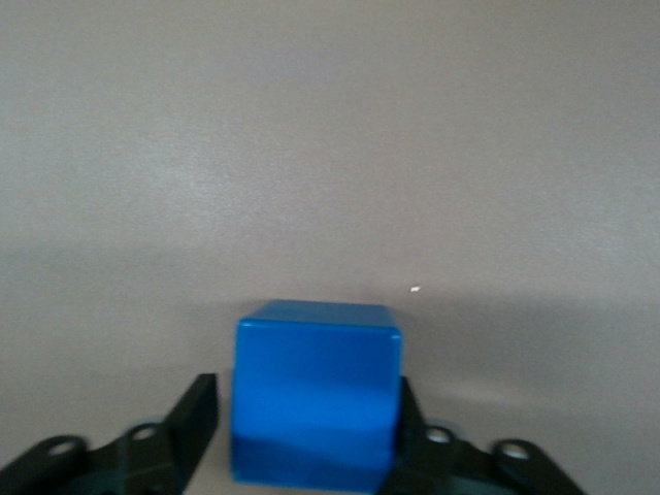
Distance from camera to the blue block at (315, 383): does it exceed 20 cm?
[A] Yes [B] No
B
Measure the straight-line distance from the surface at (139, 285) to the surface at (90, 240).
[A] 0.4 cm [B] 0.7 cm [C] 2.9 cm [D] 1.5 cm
C
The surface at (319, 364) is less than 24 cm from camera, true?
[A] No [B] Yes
B
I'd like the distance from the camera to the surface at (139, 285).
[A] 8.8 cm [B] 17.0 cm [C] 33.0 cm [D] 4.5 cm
B
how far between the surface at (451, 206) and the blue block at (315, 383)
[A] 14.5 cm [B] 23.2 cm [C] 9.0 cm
C
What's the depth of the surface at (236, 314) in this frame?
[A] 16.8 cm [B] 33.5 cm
A
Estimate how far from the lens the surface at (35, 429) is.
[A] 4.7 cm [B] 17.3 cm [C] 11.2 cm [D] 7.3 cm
B
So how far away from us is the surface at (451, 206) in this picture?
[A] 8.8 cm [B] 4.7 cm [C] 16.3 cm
C
